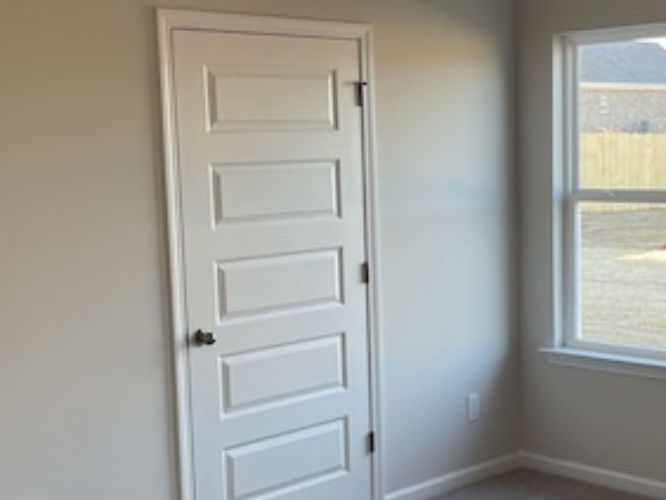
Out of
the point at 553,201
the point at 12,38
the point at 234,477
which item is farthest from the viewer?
the point at 553,201

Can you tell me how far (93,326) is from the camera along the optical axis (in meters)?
3.61

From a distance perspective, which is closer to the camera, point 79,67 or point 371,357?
point 79,67

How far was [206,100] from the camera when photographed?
383 centimetres

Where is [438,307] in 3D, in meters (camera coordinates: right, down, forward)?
(0.45, 0.25, 4.66)

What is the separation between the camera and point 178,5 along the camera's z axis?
375 centimetres

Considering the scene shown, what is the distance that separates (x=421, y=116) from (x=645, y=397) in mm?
1521

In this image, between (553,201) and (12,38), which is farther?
(553,201)

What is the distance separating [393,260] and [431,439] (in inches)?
32.3

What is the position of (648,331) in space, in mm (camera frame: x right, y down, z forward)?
(1353, 349, 4586)

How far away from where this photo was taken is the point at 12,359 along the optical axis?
343cm

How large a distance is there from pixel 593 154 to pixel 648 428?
47.6 inches

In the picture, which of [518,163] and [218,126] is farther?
[518,163]

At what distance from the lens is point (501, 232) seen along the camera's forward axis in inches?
194

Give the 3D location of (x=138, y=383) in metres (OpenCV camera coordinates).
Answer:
(-0.65, 0.45, 3.73)

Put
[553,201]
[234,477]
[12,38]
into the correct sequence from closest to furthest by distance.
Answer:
1. [12,38]
2. [234,477]
3. [553,201]

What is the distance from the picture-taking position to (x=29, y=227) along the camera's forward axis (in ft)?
11.3

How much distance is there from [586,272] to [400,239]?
36.2 inches

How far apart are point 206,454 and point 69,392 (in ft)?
1.95

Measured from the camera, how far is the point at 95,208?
3.59 m

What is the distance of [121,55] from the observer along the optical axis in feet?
11.9

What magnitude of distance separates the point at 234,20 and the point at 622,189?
183 cm

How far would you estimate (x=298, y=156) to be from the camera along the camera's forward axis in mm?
4107
